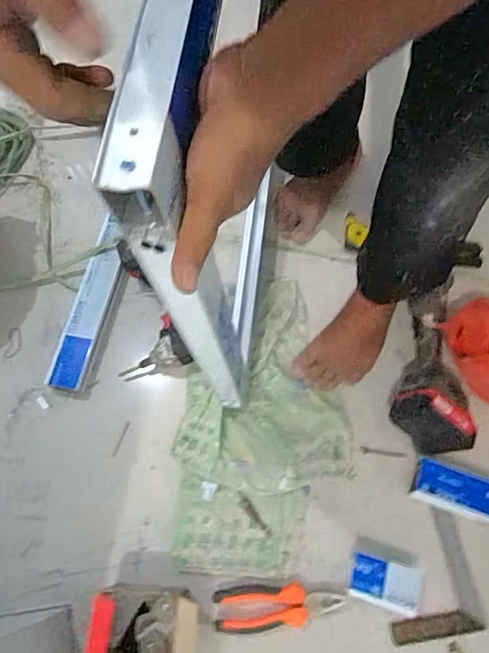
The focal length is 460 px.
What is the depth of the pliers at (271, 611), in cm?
66.2
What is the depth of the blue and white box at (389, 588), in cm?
65.6
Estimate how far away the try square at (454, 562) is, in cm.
67.2
